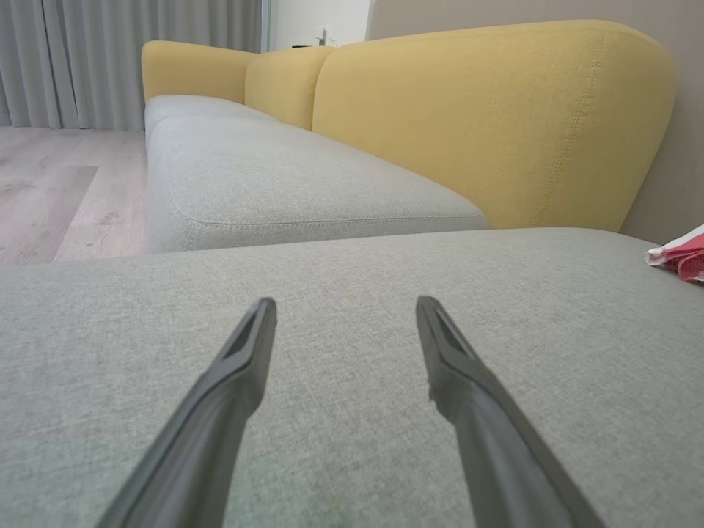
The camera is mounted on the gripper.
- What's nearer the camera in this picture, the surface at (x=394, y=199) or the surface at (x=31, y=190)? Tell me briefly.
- Should be the surface at (x=394, y=199).
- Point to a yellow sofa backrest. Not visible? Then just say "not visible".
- (x=490, y=117)
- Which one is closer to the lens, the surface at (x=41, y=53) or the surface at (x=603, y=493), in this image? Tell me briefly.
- Should be the surface at (x=603, y=493).
